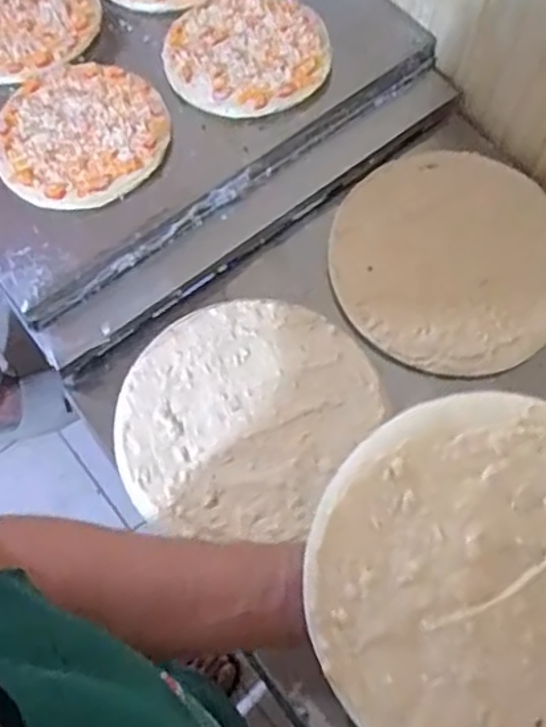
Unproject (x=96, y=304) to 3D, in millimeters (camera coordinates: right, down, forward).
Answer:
(-195, -65, 812)

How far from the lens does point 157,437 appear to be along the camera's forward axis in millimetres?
776

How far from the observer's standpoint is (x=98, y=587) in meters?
0.42

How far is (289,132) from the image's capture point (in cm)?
85.7

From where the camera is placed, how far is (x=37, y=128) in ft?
2.74

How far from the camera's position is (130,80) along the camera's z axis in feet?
2.80

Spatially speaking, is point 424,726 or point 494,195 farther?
point 494,195

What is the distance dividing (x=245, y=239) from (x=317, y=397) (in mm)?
198

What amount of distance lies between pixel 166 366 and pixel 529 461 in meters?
0.47

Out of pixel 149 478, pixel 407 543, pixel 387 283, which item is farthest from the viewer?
pixel 387 283

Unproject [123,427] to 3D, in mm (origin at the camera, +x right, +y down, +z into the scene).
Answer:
(-155, 67, 774)

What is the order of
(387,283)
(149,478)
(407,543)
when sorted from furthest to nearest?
1. (387,283)
2. (149,478)
3. (407,543)

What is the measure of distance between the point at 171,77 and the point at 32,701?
774 mm

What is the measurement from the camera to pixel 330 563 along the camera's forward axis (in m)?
0.39

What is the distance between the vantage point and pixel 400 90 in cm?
91.0

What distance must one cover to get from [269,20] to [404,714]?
2.585 ft

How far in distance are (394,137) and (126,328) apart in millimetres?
400

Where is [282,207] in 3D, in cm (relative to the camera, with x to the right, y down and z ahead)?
(1.1, -17.9, 83.8)

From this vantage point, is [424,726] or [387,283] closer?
[424,726]

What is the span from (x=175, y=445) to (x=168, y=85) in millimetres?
422

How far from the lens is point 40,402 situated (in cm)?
149.9

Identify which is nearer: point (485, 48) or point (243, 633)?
point (243, 633)

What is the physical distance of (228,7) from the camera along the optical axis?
0.91 meters
